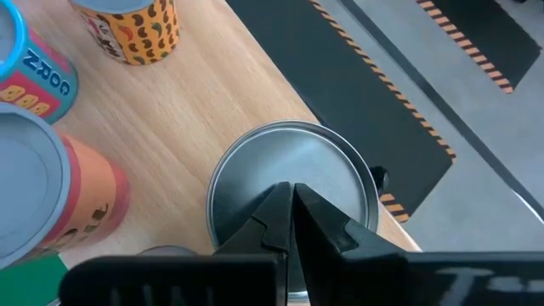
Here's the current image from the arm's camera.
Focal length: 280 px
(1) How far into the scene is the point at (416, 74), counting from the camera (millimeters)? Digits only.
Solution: 1564
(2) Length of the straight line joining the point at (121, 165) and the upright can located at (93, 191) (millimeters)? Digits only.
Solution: 63
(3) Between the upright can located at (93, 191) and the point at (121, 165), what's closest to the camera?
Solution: upright can located at (93, 191)
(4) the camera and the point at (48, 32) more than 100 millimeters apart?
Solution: yes
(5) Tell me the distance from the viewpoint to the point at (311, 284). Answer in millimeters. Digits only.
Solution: 80
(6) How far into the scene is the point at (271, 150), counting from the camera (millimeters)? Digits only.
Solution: 115
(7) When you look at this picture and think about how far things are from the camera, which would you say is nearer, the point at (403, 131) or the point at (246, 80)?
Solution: point at (246, 80)
